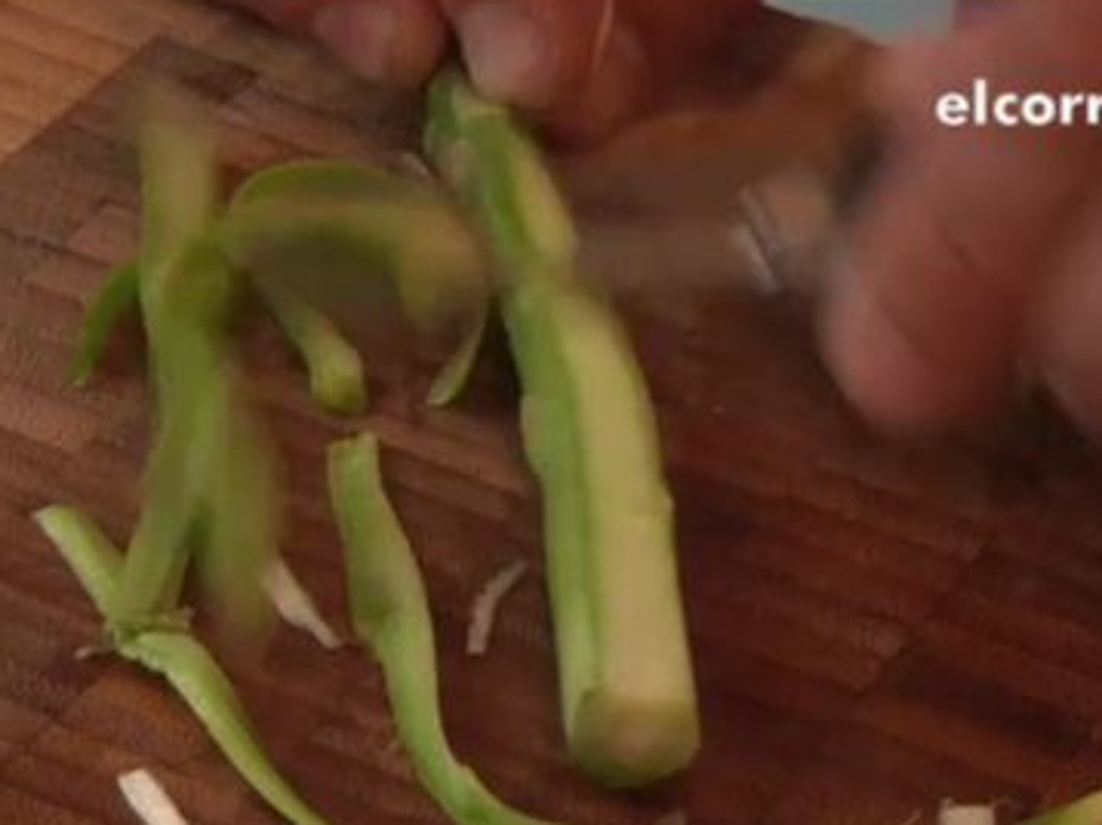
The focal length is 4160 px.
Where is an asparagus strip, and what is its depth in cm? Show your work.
Pixel: (580, 460)
Edge pixels: (457, 72), (660, 774)
Size in the image = √((660 - 457)² + (774 - 72)²) = 731 px
Real size ≈ 10.5 cm
Distance from the camera = focal length × real size / size in the image = 4160 × 10.5 / 731 = 59.8 cm
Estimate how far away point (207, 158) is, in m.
0.635
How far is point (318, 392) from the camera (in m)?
0.612
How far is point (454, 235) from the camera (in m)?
0.626
